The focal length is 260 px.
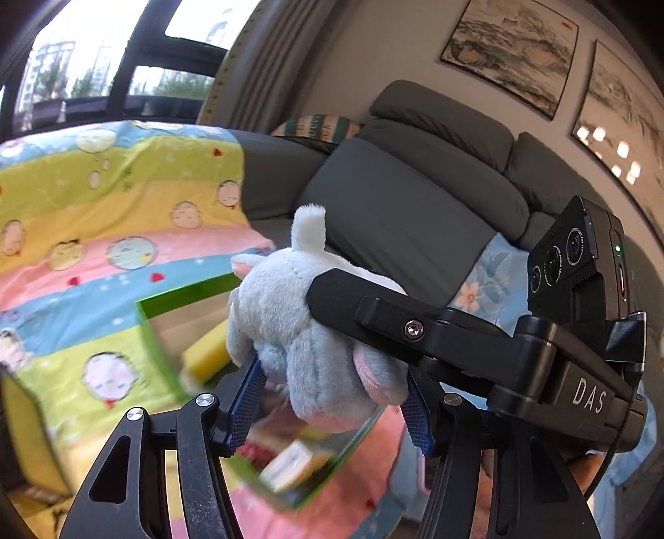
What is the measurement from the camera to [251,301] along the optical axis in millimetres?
96

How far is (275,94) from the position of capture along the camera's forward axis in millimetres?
868

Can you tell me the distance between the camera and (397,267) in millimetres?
658

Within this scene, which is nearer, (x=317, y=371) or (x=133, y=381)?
(x=317, y=371)

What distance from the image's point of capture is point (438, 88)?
0.786 m

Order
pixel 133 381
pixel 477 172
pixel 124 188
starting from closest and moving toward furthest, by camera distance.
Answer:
1. pixel 133 381
2. pixel 124 188
3. pixel 477 172

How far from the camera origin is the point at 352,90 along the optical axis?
0.977 m

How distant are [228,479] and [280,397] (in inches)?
4.61

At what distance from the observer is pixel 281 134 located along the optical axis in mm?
853

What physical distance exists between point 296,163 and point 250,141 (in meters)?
0.181

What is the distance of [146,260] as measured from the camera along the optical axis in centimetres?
36.2

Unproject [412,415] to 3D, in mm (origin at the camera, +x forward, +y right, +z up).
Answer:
(80, 30, -48)

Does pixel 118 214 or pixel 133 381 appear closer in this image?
pixel 133 381

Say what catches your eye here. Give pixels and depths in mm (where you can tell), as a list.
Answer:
- cartoon-print quilt (104, 199)
- grey sofa (415, 199): 682 mm
- yellow sponge (206, 357): 211 mm

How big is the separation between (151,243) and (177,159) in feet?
0.658

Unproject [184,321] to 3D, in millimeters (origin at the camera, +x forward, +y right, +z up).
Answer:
(309, -199, -52)

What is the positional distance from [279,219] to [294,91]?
820mm

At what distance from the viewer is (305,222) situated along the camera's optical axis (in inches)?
3.80
